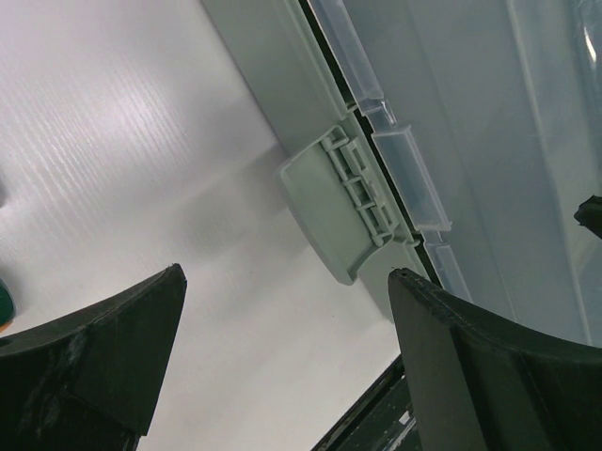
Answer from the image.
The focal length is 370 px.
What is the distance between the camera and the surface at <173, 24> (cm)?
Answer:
25.0
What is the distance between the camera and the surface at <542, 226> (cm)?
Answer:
19.1
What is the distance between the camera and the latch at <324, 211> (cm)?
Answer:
22.3
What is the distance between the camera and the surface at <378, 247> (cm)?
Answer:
24.8
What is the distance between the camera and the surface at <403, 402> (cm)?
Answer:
43.7
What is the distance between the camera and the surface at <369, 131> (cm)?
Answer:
21.2
